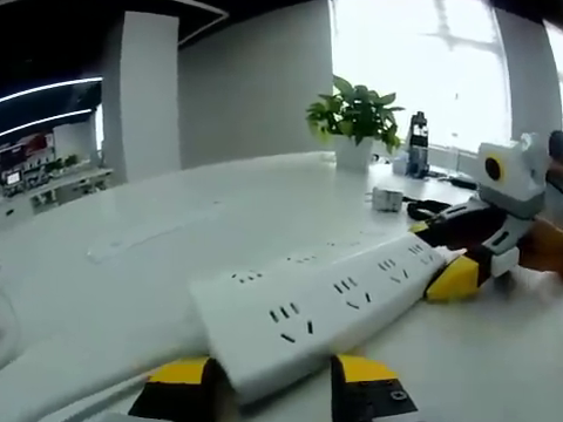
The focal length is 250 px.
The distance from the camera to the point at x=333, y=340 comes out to 4.2 in.
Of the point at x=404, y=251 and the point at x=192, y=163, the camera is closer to the point at x=404, y=251.
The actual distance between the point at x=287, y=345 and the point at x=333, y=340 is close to 1.0 in.
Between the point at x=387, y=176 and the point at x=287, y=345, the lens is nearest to the point at x=287, y=345.
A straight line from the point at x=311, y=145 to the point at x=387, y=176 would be 72.1 in long.
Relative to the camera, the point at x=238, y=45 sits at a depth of 101.1 in.
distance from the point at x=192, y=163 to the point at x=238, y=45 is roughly 72.3 in
